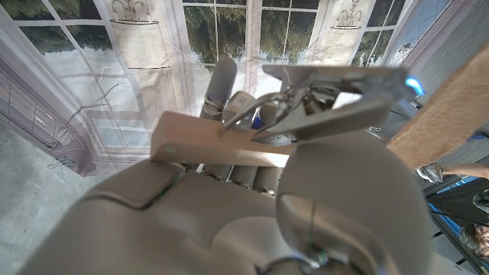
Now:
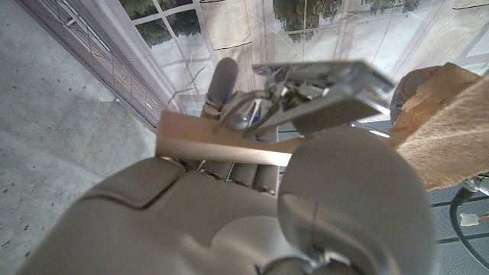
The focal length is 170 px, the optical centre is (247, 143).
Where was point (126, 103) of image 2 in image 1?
[1, 116]
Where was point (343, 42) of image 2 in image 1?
[250, 79]
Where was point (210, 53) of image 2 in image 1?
[125, 71]
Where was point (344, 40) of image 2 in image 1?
[250, 77]
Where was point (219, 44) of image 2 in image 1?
[135, 64]
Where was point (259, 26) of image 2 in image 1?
[177, 54]
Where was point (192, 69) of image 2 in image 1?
[103, 84]
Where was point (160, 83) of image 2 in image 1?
[59, 95]
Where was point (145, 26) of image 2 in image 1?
[35, 30]
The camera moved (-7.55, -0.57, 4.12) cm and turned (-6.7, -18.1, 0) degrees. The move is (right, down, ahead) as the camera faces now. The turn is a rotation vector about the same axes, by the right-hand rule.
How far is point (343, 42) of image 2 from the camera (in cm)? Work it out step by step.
Match in image 1: (250, 79)
Lens distortion: small, but non-square pixels can throw off triangulation
Depth by eye: about 43.2 cm
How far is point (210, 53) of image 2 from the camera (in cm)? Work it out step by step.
Match in image 1: (125, 71)
Lens distortion: small, but non-square pixels can throw off triangulation
Depth by eye: about 50.1 cm
